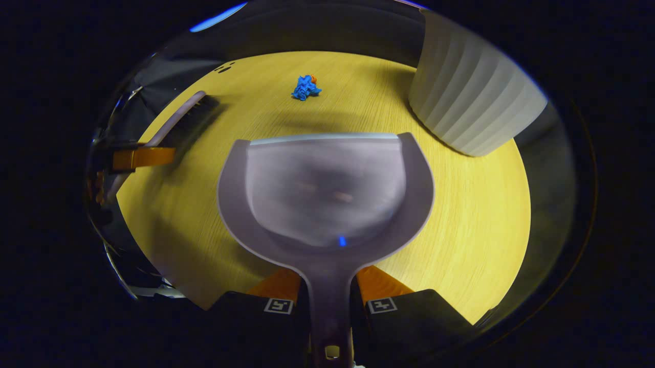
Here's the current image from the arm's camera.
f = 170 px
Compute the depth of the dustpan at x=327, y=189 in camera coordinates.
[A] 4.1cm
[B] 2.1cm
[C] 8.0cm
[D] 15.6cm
[D] 15.6cm
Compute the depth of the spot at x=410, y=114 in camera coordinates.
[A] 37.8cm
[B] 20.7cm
[B] 20.7cm
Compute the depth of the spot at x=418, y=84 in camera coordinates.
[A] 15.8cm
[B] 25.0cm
[A] 15.8cm
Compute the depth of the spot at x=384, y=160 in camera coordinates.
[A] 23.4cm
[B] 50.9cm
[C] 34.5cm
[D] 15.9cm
[D] 15.9cm
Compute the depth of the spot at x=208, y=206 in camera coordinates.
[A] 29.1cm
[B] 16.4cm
[B] 16.4cm
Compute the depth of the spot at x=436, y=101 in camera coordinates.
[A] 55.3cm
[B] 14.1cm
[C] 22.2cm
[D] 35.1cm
[B] 14.1cm
